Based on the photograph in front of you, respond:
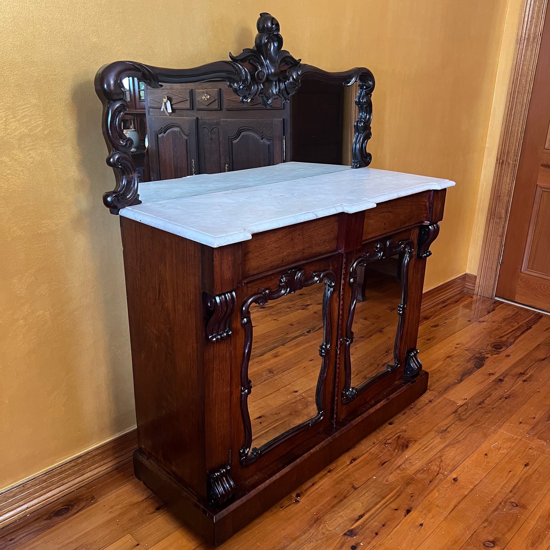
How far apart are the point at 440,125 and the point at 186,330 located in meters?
1.98

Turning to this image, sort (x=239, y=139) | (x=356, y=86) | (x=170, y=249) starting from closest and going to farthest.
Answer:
(x=170, y=249) → (x=239, y=139) → (x=356, y=86)

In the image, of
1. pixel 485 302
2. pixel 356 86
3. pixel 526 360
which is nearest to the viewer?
pixel 356 86

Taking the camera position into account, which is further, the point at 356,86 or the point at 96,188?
the point at 356,86

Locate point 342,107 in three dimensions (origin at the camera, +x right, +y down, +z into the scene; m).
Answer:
(0.26, -0.64, 2.02)

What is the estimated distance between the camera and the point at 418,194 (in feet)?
6.11

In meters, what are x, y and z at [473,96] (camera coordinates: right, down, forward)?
(1.09, -0.98, 2.89)

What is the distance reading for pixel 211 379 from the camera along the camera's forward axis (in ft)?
4.54

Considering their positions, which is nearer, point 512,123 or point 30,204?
point 30,204

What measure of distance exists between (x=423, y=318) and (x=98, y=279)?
1957 millimetres

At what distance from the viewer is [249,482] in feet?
5.22

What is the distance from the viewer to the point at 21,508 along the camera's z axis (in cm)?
162

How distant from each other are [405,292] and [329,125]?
2.30 ft

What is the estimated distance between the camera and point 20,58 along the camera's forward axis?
4.33ft

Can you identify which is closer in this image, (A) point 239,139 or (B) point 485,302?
(A) point 239,139

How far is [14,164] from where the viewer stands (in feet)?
4.50

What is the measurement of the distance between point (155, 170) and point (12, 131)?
38 cm

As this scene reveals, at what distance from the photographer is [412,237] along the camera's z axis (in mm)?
1949

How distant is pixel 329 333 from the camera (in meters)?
1.71

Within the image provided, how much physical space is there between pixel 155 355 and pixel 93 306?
11.0 inches

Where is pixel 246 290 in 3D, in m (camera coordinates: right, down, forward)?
(-0.07, 0.04, 1.39)

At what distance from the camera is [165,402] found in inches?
61.2

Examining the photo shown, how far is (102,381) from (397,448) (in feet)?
3.57
